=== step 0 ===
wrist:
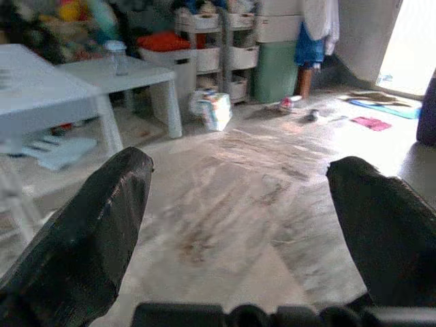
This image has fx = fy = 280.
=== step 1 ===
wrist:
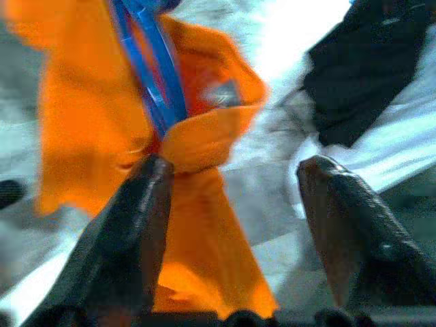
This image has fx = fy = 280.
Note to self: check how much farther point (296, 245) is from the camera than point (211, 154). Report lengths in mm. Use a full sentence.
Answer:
From the viewpoint, point (296, 245) is farther than point (211, 154) by approximately 942 mm.
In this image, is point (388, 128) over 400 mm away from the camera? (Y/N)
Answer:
Y
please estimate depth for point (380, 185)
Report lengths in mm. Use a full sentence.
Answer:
From the viewpoint of this photo, point (380, 185) is 733 mm away.
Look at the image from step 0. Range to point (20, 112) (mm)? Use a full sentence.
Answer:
The estimated depth of point (20, 112) from the camera is 466 mm.
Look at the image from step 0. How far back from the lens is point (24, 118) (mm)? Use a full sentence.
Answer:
The distance between the lens and point (24, 118) is 473 mm.
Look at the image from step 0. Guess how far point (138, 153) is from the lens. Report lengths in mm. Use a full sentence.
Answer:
From where the picture was taken, point (138, 153) is about 96 mm away.
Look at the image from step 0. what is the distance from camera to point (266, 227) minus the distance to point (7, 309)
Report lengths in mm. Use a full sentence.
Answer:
Along the optical axis, point (266, 227) is offset behind point (7, 309) by 1115 mm.
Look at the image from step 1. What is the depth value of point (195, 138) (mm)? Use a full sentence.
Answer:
The distance between the camera and point (195, 138) comes out to 110 mm.
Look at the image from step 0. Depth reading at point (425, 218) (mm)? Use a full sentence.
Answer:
The range from the camera to point (425, 218) is 63 mm.
